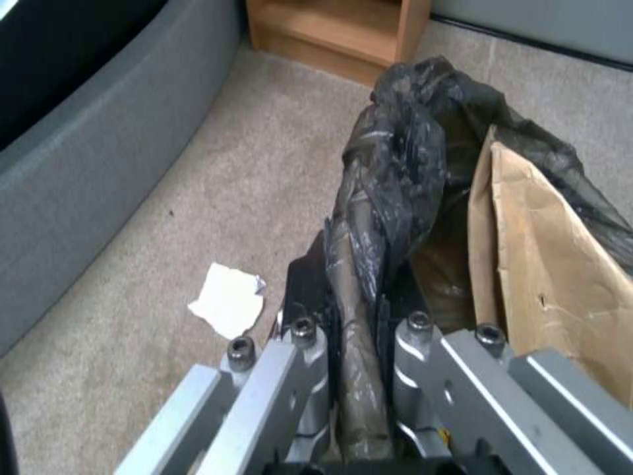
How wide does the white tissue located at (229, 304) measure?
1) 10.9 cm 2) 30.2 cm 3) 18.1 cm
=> 1)
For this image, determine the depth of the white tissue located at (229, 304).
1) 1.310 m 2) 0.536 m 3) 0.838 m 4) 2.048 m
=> 2)
